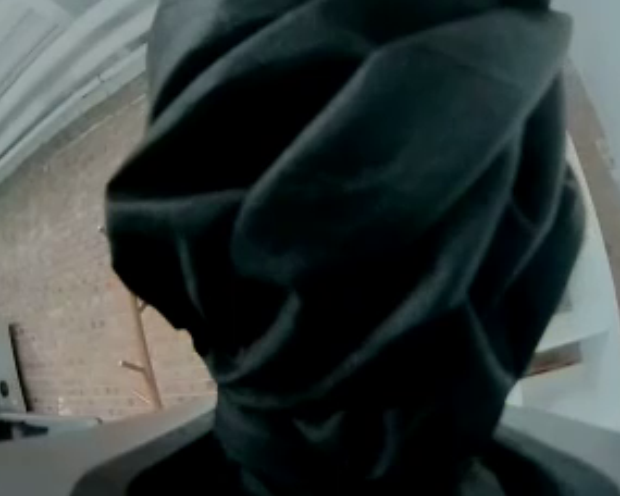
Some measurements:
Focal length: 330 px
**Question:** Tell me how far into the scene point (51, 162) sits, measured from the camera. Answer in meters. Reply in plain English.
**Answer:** Estimated at 1.79 m.

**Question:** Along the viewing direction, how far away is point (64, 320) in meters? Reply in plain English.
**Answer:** Point (64, 320) sits about 1.67 m away.

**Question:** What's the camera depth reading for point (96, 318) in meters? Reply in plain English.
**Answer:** 1.56 m.

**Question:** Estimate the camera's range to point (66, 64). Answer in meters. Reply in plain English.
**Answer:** It's roughly 1.31 m from the lens.

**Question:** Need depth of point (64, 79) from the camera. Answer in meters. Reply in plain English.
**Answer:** Around 1.39 m.

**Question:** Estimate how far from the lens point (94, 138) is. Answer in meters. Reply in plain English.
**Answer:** About 1.63 m.

